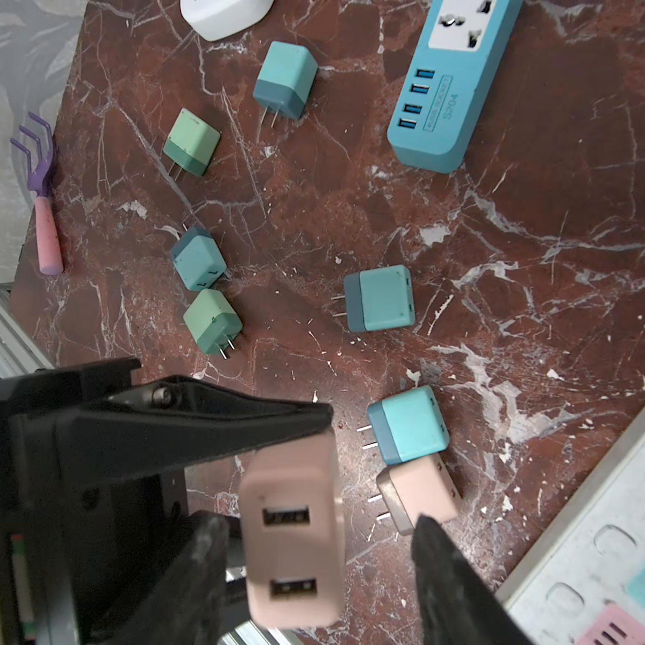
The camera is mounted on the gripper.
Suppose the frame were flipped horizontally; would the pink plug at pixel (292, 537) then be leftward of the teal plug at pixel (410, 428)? No.
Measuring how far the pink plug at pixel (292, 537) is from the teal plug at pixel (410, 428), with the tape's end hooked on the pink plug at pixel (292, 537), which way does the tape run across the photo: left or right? Right.
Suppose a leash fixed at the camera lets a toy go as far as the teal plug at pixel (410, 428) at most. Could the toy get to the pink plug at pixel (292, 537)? Yes.
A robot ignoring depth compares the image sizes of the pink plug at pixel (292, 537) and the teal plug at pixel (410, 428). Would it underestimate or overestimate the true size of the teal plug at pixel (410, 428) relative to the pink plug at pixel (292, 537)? Underestimate.
